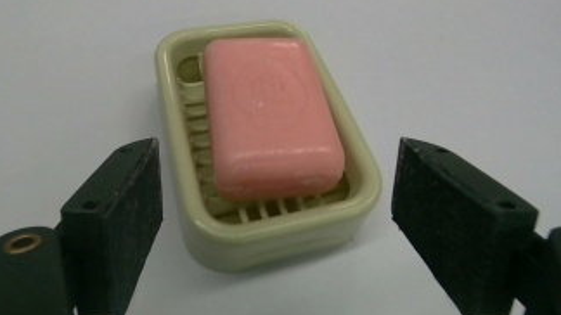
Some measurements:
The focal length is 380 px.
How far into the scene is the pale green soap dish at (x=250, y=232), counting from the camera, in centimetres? 14.0 cm
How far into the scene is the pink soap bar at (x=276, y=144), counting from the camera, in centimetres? 15.3 cm
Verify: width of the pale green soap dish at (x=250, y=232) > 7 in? nope
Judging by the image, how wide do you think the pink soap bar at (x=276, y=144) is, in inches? 2.1 in
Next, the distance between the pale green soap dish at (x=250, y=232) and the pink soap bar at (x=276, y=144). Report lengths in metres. 0.037 m
